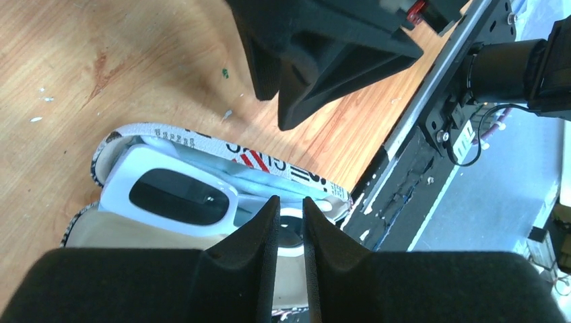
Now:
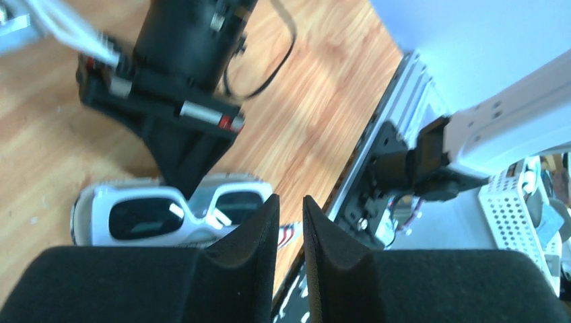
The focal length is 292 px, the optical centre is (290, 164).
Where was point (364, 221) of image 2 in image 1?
[445, 133]
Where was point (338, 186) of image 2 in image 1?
[421, 84]
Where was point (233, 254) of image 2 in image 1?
on the gripper
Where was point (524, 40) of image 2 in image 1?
out of view
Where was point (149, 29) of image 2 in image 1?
moved
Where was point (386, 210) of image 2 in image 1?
[469, 120]
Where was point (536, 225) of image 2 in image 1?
out of view
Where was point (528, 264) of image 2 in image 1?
on the gripper
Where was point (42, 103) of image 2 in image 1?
out of view
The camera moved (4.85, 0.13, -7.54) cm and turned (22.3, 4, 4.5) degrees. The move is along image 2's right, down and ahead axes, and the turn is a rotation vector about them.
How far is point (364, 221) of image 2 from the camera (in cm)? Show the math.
Match in image 1: (445, 133)
Lens distortion: small
Without the rotation = (445, 133) rotated by (-22.3, -4, -4.5) degrees = (425, 237)
Disparity in x = 425 − 364 = 61 px
Pixels from centre = 425 − 290 = 135 px
Depth = (focal length × move right − pixels from centre × move ahead) / disparity = (292 × 4.85 − 135 × (-7.54)) / 61 = (1416.2 − (-1017.9)) / 61 = 2434.1 / 61 = 39.9 cm
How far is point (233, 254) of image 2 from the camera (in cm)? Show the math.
Match in image 1: it moves with the camera, so can't triangulate
Depth by eye ≈ 7.5 cm
